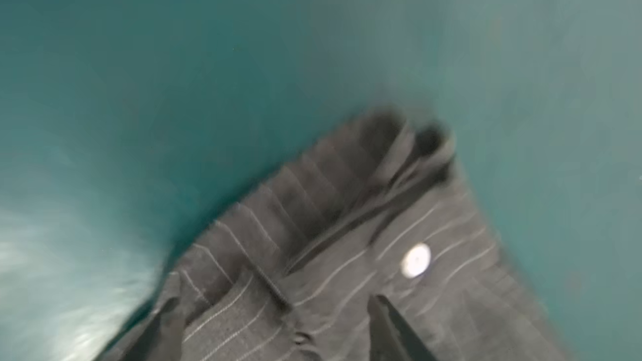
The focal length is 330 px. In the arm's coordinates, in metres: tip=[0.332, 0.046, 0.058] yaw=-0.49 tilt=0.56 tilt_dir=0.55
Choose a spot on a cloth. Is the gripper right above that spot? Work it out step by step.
Cloth: pixel (275, 280)
Spot straight below the gripper: (239, 266)
Gap right in the image ~ 0.015 m
Gap up in the image ~ -0.007 m
Image right, in the arm's axes = (cos(yaw), sin(yaw)) = (cos(-0.49), sin(-0.49)) = (0.882, -0.471)
Image up, in the arm's axes = (-sin(yaw), cos(yaw)) = (0.471, 0.882)
Move = gap right * image right + gap up * image up = 0.015 * (0.882, -0.471) + (-0.007) * (0.471, 0.882) = (0.010, -0.013) m
New position = tip + move = (0.332, 0.046) + (0.010, -0.013) = (0.342, 0.033) m
Length of the move = sqrt(0.010**2 + (-0.013)**2) = 0.016 m
Lined up (within 0.02 m)? 0.016 < 0.02, so yes
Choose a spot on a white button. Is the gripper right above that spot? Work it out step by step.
White button: pixel (416, 260)
Spot straight below the gripper: (239, 266)
Gap right in the image ~ 0.076 m
Gap up in the image ~ 0.001 m
Image right, in the arm's axes = (cos(yaw), sin(yaw)) = (cos(-0.49), sin(-0.49)) = (0.882, -0.471)
Image up, in the arm's axes = (-sin(yaw), cos(yaw)) = (0.471, 0.882)
Move = gap right * image right + gap up * image up = 0.076 * (0.882, -0.471) + 0.001 * (0.471, 0.882) = (0.068, -0.035) m
New position = tip + move = (0.332, 0.046) + (0.068, -0.035) = (0.400, 0.011) m
Length of the move = sqrt(0.068**2 + (-0.035)**2) = 0.076 m
Lined up (within 0.02 m)? 0.076 >= 0.02, so no
